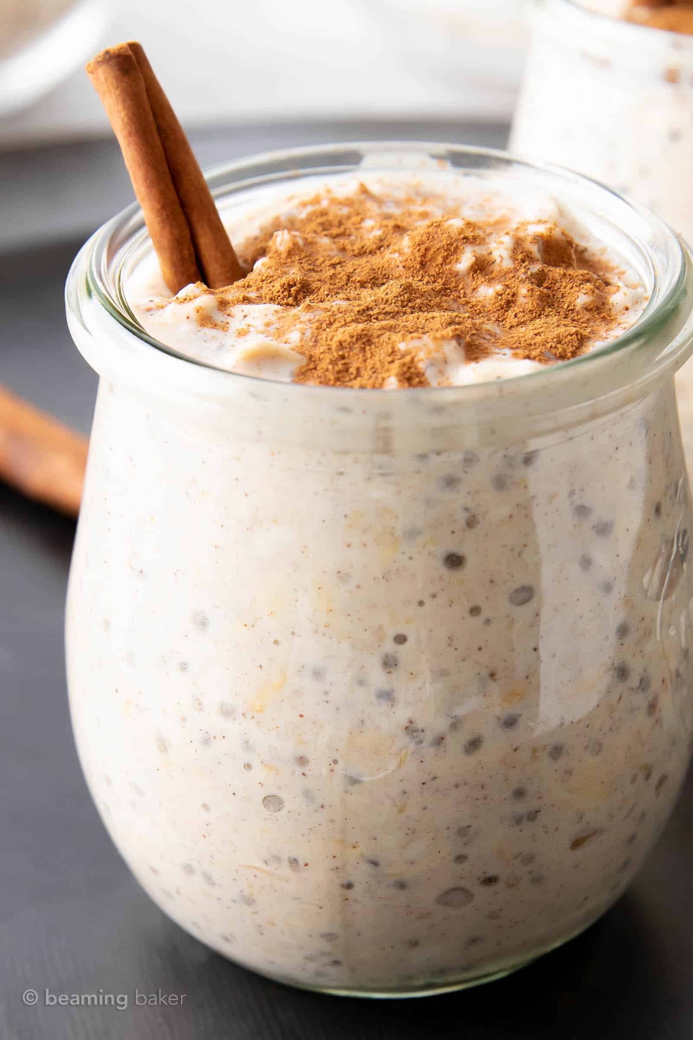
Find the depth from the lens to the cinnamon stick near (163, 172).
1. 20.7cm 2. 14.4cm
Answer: 1
